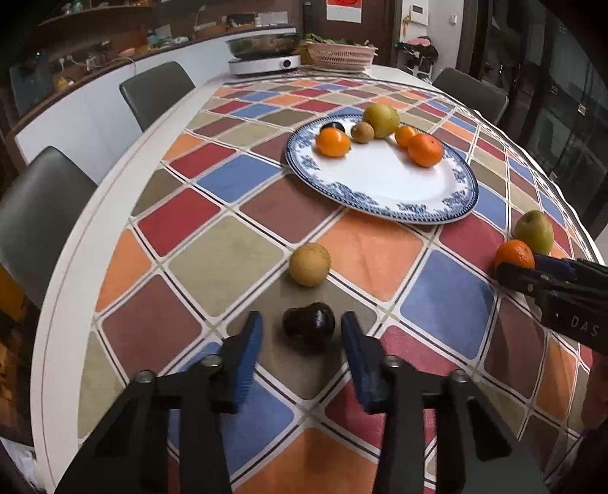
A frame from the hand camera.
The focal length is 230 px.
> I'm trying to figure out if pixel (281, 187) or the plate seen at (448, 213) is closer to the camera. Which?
the plate seen at (448, 213)
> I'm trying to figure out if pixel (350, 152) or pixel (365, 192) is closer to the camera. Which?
pixel (365, 192)
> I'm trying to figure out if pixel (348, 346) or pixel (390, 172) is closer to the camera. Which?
pixel (348, 346)
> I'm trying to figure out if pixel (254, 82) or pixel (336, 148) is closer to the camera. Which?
pixel (336, 148)
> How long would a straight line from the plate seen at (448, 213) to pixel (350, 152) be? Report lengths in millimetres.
126mm
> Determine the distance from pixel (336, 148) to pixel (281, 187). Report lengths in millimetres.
70mm
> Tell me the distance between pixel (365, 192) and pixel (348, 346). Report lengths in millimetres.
135mm
